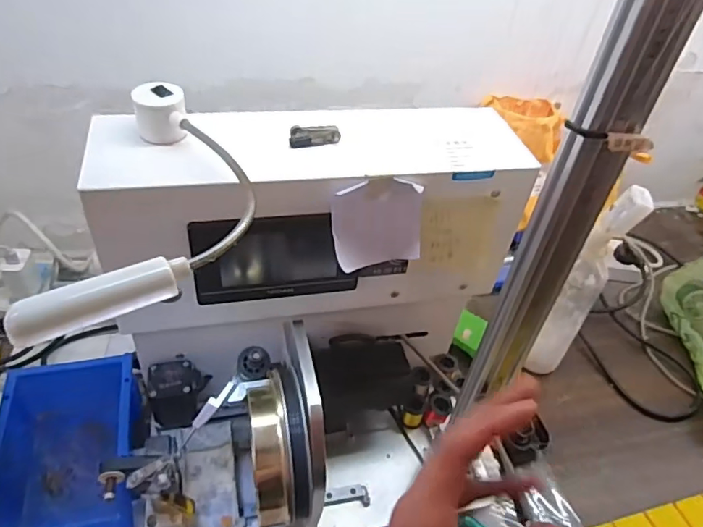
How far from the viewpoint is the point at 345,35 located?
0.68m

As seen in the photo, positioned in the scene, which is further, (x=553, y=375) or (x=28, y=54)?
(x=553, y=375)

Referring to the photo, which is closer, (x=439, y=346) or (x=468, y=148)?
(x=468, y=148)

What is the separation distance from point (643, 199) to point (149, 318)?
49.7cm

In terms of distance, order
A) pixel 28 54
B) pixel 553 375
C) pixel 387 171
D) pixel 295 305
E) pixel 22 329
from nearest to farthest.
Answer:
pixel 22 329
pixel 387 171
pixel 295 305
pixel 28 54
pixel 553 375

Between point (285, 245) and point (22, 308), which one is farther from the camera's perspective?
point (285, 245)

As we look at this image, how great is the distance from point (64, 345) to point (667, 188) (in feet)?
3.47

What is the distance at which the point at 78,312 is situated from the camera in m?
0.26

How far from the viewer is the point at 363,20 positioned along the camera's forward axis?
67.8cm

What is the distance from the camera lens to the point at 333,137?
16.89 inches

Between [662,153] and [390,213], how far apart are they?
2.674 ft

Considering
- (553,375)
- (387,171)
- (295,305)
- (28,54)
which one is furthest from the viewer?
(553,375)

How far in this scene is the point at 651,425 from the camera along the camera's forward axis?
66.0 centimetres

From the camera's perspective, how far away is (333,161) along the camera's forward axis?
16.13 inches

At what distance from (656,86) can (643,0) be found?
5.4cm

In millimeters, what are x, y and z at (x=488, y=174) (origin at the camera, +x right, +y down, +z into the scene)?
(110, -71, 431)

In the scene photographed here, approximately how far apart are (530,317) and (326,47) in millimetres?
446

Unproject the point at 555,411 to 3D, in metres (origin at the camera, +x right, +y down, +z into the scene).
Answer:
(0.257, 0.186, 0.672)

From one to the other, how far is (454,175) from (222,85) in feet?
1.28

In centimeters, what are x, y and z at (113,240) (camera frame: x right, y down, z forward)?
(-17.1, -1.6, 38.4)

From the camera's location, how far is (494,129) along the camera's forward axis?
1.561 feet

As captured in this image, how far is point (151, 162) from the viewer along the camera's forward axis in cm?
38.9

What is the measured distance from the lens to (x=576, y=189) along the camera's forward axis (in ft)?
1.14
